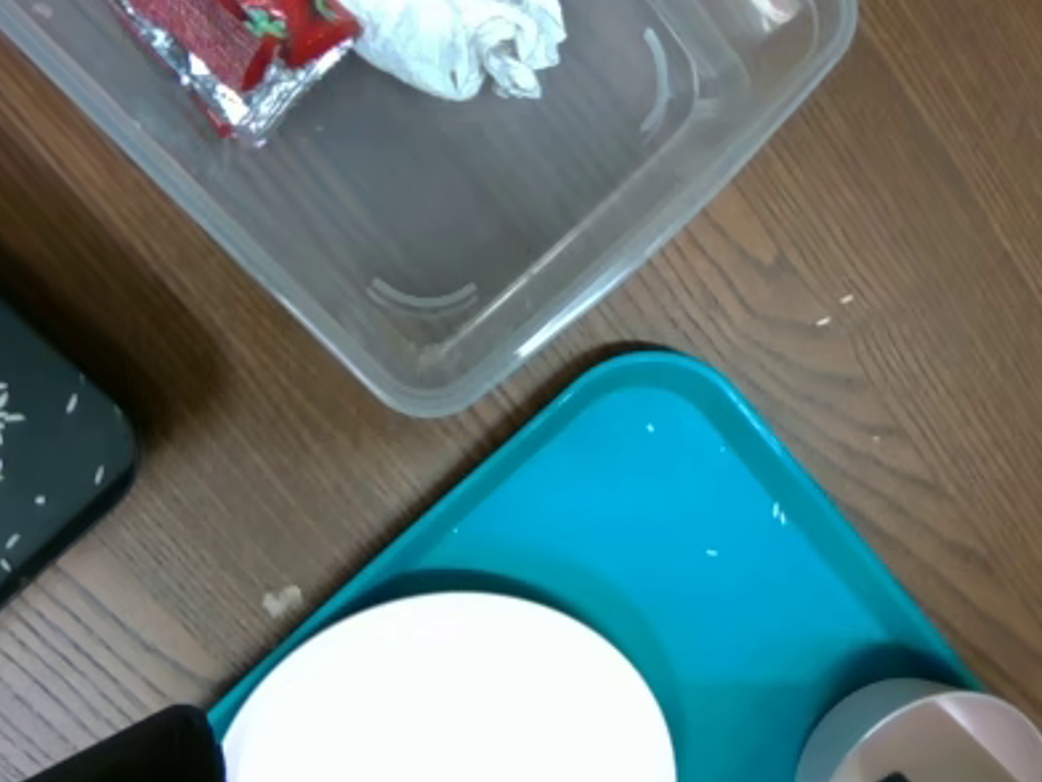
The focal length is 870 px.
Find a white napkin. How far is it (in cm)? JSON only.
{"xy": [463, 22], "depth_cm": 27.8}
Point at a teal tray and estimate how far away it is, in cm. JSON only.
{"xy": [641, 514], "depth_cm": 36.5}
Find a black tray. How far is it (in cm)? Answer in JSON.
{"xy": [67, 448], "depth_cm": 29.9}
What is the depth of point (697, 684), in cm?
38.4
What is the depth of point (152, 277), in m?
0.309
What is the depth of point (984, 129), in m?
0.380
